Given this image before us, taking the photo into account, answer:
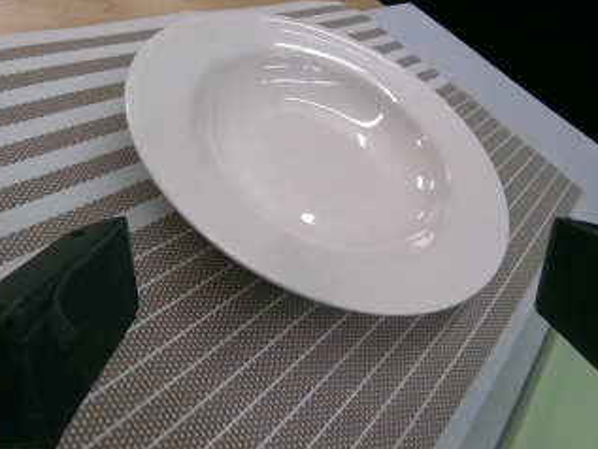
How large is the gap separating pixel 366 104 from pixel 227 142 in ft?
0.36

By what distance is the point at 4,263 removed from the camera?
0.500 feet

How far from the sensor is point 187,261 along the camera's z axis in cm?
18.1

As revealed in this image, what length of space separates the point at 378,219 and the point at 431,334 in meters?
0.07

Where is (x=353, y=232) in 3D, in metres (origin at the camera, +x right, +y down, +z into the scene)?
(0.029, 0.004, 0.218)

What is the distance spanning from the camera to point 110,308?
0.253 feet

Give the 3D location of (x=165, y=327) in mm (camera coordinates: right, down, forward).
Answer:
(-53, 40, 160)

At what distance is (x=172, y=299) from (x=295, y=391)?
0.205 feet

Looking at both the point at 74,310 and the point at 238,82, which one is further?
the point at 238,82

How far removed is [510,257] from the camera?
0.875 ft

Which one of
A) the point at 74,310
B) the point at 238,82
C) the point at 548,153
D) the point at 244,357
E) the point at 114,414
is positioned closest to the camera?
the point at 74,310

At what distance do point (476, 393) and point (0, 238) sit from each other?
0.713 feet

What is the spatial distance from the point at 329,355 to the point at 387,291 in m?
0.04

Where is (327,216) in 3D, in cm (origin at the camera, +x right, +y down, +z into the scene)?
(1.5, -0.5, 21.9)

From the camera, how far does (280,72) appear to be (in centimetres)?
26.1

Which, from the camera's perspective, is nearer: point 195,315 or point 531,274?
point 195,315

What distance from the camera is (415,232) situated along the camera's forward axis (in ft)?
0.72

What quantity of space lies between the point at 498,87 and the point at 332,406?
39.4cm

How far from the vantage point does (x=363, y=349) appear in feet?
0.61

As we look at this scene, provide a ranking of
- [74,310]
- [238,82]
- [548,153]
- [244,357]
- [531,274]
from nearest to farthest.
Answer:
[74,310] < [244,357] < [238,82] < [531,274] < [548,153]

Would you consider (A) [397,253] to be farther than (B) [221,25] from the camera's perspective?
No

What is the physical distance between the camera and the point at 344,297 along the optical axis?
0.16 m

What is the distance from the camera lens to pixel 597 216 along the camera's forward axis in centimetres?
34.2
